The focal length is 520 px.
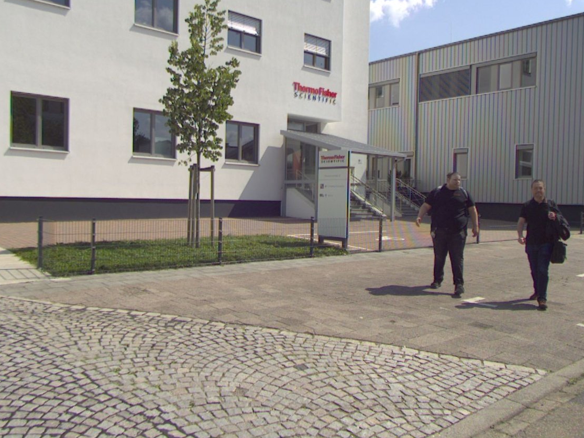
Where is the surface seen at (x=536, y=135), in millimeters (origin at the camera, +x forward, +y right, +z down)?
(28838, 13047, -4328)

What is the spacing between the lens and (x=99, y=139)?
59.0ft

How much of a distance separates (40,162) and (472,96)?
80.9 ft

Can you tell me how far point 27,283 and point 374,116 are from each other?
31758mm

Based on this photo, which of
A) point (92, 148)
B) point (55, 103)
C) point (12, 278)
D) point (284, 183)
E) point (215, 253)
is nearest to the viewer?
point (12, 278)

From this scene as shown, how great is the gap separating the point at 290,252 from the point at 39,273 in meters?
5.19

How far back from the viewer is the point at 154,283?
25.7 ft

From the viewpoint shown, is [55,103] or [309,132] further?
[309,132]

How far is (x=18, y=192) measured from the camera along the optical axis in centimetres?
1622

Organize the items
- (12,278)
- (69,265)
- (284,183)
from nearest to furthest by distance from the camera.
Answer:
1. (12,278)
2. (69,265)
3. (284,183)

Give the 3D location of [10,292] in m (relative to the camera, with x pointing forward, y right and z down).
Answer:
(6.86, -3.84, 0.97)

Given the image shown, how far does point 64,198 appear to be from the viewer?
17.2 m

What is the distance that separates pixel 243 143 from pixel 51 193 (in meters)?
10.9

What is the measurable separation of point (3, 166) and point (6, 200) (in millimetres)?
1069

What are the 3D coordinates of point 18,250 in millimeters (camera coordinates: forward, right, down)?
(10149, -5529, 608)

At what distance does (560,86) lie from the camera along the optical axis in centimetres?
2798

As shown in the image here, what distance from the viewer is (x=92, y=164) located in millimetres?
17854

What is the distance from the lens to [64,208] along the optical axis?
679 inches

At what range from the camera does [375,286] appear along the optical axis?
27.8 feet

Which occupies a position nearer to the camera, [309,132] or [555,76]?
[309,132]

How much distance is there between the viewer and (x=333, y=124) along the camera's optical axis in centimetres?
2760

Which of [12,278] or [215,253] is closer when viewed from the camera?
[12,278]

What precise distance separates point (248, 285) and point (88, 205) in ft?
39.0
